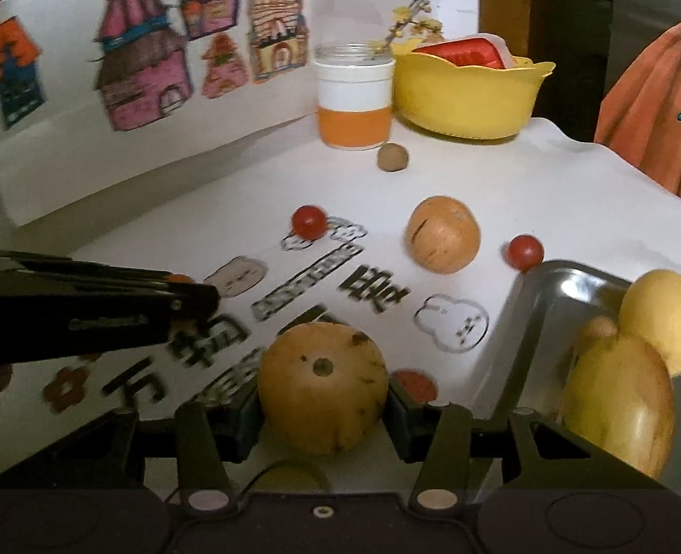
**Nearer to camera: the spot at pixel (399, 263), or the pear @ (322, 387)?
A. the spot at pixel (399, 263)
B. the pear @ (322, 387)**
B

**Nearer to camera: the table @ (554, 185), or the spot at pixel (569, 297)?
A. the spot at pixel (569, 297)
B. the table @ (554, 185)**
A

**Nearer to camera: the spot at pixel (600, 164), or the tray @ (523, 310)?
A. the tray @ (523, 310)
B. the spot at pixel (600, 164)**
A

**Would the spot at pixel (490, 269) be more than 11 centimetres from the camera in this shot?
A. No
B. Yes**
B

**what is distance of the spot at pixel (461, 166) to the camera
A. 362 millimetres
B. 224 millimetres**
A

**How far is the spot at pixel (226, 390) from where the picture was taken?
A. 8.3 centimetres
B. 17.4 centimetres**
B

